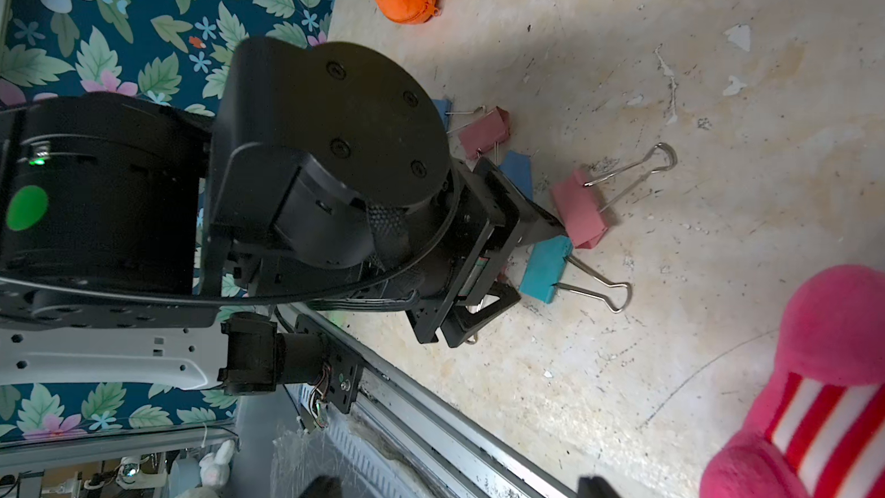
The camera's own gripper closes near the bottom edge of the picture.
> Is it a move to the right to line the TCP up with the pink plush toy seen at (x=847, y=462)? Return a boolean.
true
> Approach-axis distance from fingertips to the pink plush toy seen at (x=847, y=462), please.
3.3cm
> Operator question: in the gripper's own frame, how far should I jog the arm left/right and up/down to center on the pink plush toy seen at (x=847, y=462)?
right by 14.2cm, then down by 2.8cm
